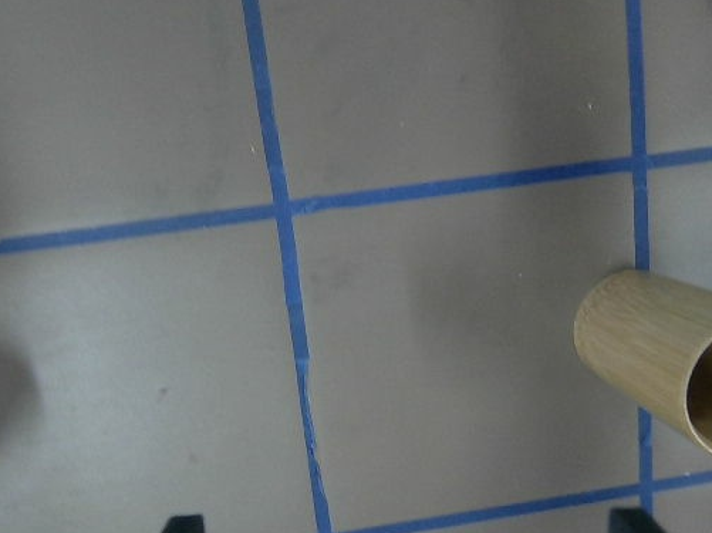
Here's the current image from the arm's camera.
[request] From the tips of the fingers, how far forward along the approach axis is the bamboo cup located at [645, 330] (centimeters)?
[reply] Roughly 21.5 centimeters.
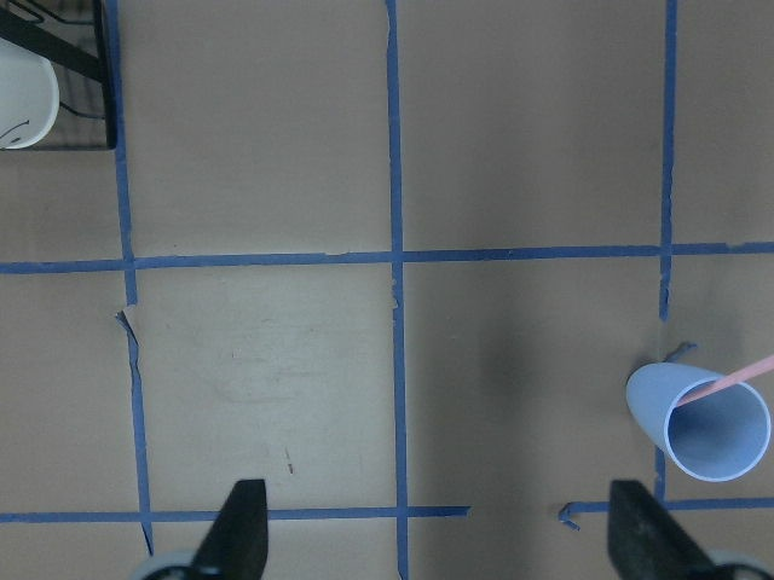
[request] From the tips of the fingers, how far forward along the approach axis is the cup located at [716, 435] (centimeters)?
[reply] Roughly 29.1 centimeters.
